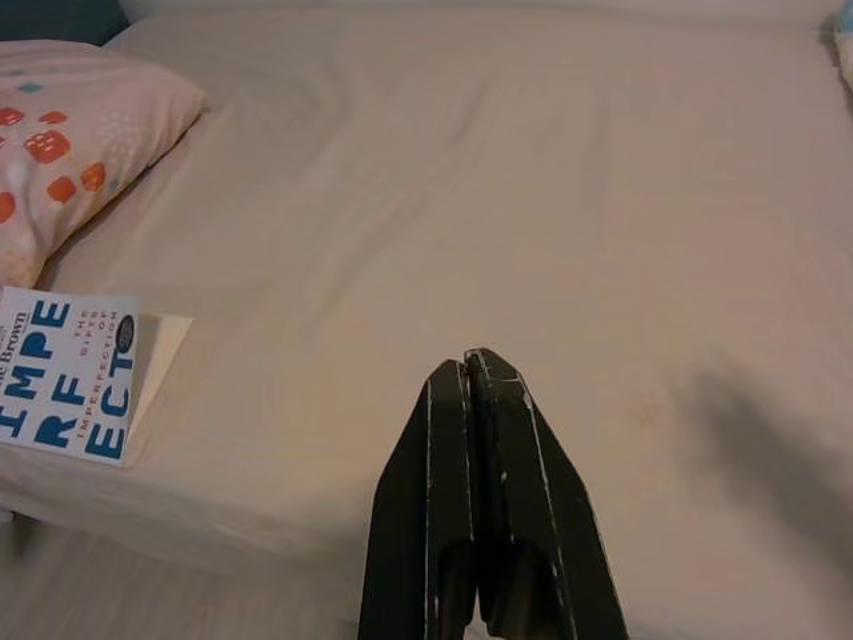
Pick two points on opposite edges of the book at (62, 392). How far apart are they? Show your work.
True span ≈ 14.6 cm
Endpoints: (57, 452), (72, 296)
Span in the image = √((72 − 57)² + (452 − 296)²) = 157 px
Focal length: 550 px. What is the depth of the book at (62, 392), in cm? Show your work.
Depth = focal length × true span ÷ span in the image = 550 × 14.6 ÷ 157 = 51.1 cm
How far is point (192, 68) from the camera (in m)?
0.830
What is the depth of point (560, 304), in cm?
48.6
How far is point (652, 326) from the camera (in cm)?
46.9
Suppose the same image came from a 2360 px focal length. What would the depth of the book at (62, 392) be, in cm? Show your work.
Depth = focal length × true span ÷ span in the image = 2360 × 14.6 ÷ 157 = 219.5 cm
